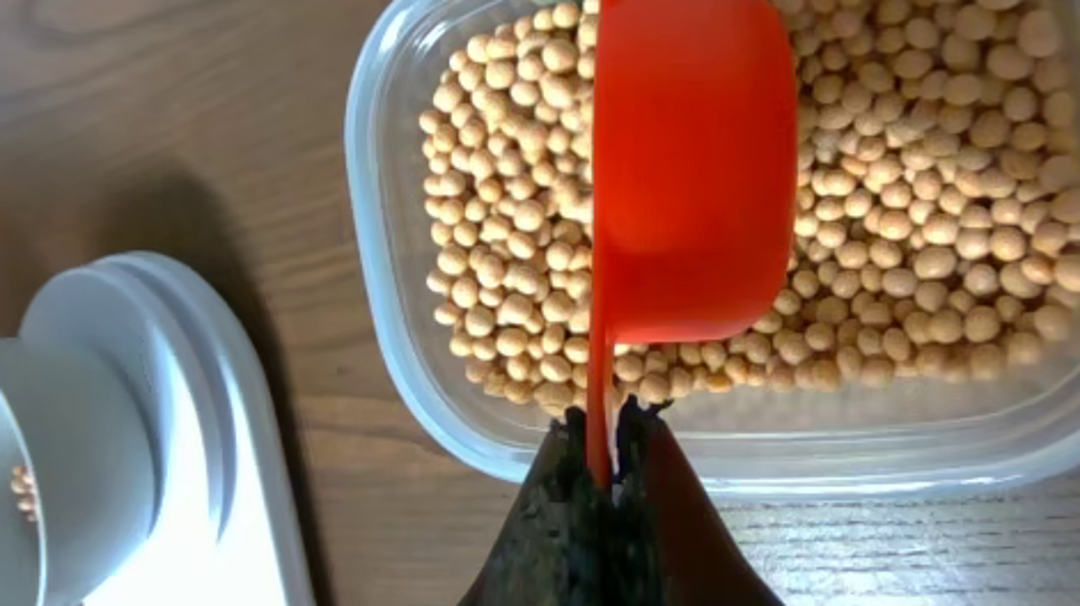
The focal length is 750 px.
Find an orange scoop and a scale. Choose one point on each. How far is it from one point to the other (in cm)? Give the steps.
Orange scoop: pixel (693, 83), depth ≈ 10.3 cm
Scale: pixel (214, 577), depth ≈ 30.3 cm
Gap in the image plane ≈ 23.6 cm
Depth gap = 30.3 - 10.3 = 20.0 cm
Straight-line distance = sqrt(gap in the image plane^2 + depth gap^2) = sqrt(23.6^2 + 20.0^2) = 30.9 cm
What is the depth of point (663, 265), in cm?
10.3
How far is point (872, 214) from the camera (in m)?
0.156
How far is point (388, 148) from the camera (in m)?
0.178
